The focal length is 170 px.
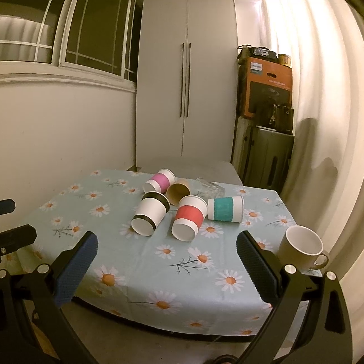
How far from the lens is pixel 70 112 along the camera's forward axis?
790 mm

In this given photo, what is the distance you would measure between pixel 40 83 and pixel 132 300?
3.099 feet

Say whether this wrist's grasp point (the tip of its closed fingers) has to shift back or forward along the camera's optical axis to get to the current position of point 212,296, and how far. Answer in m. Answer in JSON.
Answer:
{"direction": "forward", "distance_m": 0.110}

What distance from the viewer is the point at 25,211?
552 mm

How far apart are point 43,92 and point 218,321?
42.01 inches

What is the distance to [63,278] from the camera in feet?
0.19

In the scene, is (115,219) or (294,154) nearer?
(115,219)

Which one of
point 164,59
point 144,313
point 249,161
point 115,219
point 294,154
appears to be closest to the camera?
point 144,313

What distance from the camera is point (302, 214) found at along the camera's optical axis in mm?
888

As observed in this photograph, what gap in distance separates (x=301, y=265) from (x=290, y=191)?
95.7cm

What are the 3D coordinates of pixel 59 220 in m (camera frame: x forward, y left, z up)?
(0.368, 0.326, -0.102)

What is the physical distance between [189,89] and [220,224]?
1.45 m

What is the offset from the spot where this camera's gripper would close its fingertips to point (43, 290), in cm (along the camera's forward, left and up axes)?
(-8.5, 4.6, -0.7)

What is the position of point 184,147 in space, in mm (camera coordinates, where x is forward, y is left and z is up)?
(1713, -29, 345)

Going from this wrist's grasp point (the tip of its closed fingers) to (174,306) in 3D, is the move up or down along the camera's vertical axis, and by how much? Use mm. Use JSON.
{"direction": "down", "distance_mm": 166}

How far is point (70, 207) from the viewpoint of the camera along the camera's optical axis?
1.411 ft

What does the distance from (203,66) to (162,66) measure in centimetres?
40.9

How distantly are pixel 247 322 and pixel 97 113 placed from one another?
134.4 centimetres

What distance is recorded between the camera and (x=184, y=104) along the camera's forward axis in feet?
5.07

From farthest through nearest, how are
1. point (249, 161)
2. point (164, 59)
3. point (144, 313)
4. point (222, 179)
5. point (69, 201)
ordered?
point (164, 59)
point (249, 161)
point (222, 179)
point (69, 201)
point (144, 313)

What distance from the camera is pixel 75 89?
0.77 m

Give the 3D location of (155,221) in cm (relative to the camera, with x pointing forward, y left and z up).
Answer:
(36.1, 5.7, -8.5)

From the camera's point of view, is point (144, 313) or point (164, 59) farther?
point (164, 59)

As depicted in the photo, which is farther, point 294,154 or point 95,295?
point 294,154

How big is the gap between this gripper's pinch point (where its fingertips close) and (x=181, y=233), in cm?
23.5

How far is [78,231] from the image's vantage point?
346mm

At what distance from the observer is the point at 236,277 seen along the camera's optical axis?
0.903 feet
